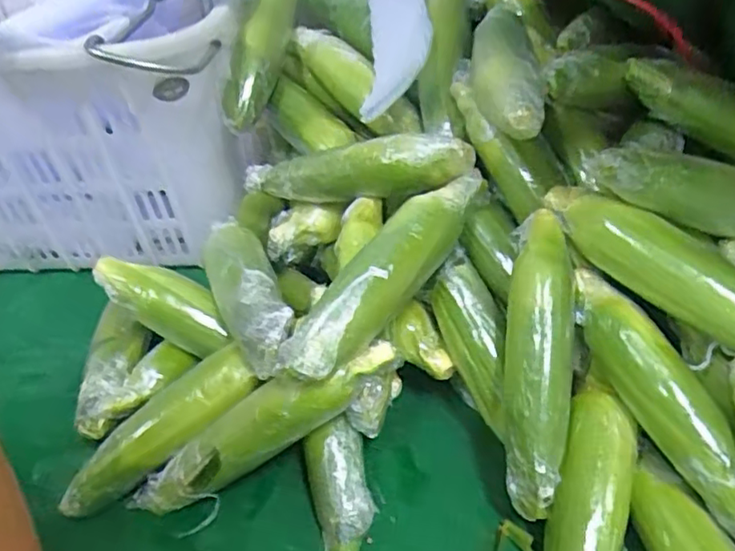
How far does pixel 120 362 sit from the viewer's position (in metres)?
0.609

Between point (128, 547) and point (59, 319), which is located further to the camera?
point (59, 319)

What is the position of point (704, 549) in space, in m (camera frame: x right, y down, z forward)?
(0.227, 0.185, 0.410)

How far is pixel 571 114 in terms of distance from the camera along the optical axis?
55.1 cm

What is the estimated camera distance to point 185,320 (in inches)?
22.87

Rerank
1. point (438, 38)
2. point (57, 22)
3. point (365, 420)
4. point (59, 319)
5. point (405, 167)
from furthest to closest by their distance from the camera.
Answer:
point (57, 22) > point (59, 319) > point (438, 38) > point (405, 167) > point (365, 420)

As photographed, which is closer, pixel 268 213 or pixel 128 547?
pixel 128 547

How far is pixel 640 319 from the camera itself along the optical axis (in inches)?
18.70

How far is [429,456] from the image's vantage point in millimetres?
553

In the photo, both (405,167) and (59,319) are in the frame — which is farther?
(59,319)

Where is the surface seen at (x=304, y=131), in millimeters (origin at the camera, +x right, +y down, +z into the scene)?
(-70, -161, 695)

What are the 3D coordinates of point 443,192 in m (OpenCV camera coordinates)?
(0.068, -0.074, 0.546)

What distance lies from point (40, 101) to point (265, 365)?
373 millimetres

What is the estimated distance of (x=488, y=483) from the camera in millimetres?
517

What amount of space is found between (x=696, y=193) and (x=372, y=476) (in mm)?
361

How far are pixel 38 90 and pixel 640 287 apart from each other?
0.586 meters

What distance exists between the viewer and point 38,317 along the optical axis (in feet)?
2.550

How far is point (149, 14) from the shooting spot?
30.17 inches

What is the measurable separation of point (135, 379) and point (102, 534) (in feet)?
0.446

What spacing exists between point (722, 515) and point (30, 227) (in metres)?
0.763

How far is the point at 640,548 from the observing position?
1.490 ft

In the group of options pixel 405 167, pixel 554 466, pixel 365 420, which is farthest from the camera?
pixel 405 167

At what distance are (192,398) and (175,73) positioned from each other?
0.303 metres
